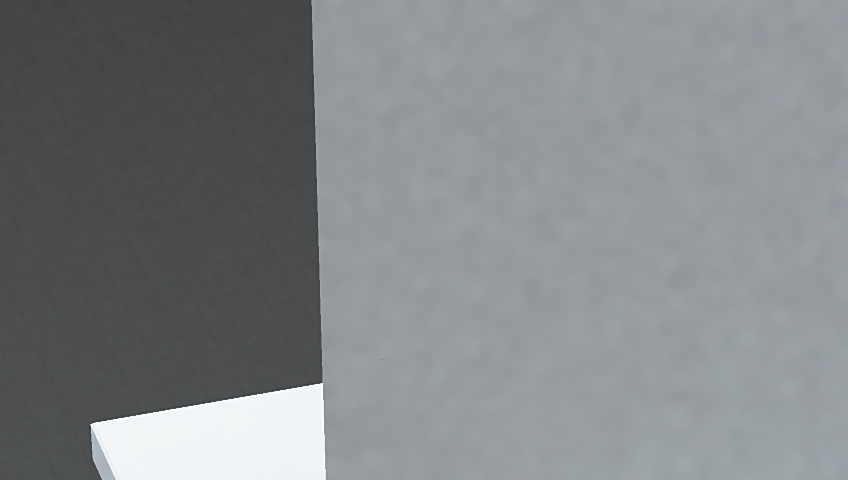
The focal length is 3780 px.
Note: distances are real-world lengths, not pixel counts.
Measure how far pixel [474, 265] and pixel [307, 191] are from each other.
Answer:
2.56 metres
Estimate depth: pixel [474, 265].
Answer:
Maybe 1.88 metres.
Let me know the depth of pixel [307, 191].
Answer:
4.43 metres, roughly.
How much further away from here is pixel [15, 24] than pixel [618, 224]?
Answer:
Around 2.99 metres, I think.
Please report the distance between the lens and pixel [479, 294].
Answer:
I'd say 1.88 metres.
